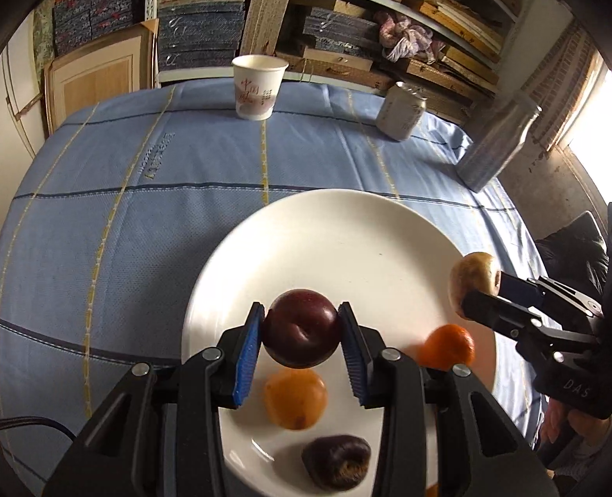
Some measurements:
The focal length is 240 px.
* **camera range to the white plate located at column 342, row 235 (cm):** 20.7
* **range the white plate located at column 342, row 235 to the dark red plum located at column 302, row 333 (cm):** 12.1
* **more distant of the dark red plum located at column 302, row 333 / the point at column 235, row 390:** dark red plum located at column 302, row 333
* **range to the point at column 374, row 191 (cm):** 26.8
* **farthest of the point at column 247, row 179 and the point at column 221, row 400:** point at column 247, row 179
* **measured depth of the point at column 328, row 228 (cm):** 20.3
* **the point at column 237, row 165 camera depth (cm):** 24.1
